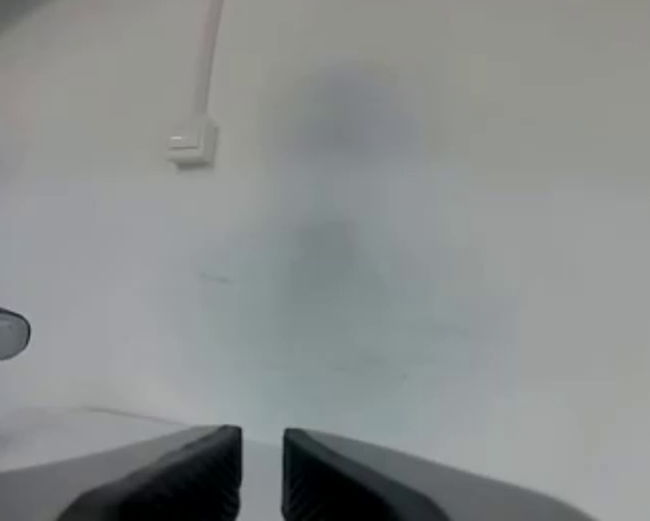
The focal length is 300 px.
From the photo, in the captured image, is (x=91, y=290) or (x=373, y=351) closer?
(x=373, y=351)

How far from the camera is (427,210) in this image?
1.702 feet

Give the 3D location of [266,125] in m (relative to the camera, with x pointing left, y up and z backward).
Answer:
(0.105, 0.260, -0.551)

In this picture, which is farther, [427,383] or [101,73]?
[101,73]

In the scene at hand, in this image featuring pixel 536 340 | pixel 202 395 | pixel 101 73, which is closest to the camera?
pixel 536 340

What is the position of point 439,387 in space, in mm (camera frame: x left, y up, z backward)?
(-203, -214, -499)

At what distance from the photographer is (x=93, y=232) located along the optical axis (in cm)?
57.6

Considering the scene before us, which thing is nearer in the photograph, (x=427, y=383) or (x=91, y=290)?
(x=427, y=383)

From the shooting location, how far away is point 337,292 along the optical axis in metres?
0.524

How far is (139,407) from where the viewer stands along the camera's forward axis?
1.771ft

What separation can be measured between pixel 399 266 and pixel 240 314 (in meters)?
0.295

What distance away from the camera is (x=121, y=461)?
61mm

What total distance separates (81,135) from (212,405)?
2.430 ft

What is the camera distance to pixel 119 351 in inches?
21.76

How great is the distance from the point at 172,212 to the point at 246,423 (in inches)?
17.65

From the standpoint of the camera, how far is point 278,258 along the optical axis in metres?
0.536

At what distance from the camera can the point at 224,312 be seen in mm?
538

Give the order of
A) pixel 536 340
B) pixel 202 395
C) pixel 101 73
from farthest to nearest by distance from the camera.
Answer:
pixel 101 73 > pixel 202 395 > pixel 536 340

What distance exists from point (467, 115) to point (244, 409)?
26.90 inches

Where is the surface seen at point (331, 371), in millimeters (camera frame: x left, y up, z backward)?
(-14, -193, -516)

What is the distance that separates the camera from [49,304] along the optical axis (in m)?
0.581

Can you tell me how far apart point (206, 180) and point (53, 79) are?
2.334 feet

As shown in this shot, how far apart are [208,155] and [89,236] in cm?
35.8
